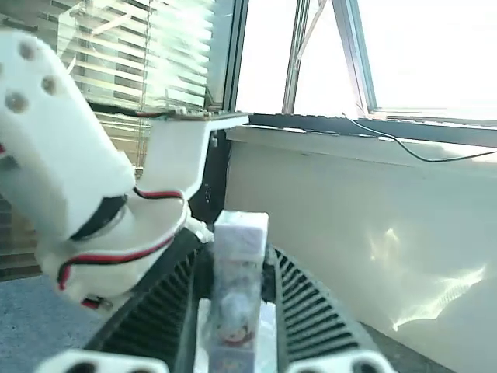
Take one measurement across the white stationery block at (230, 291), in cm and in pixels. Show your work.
Real size ≈ 1.6 cm
Opposite edges: (212, 290), (261, 294)
Apparent size = √((261 − 212)² + (294 − 290)²) = 49 px
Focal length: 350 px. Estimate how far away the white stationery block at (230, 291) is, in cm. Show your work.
Depth = focal length × real size / apparent size = 350 × 1.6 / 49 = 11.4 cm
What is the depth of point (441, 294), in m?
0.43
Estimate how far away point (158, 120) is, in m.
0.18
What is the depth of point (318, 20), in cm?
86.2
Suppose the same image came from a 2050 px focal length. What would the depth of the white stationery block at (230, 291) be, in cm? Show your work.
Depth = focal length × real size / apparent size = 2050 × 1.6 / 49 = 66.9 cm
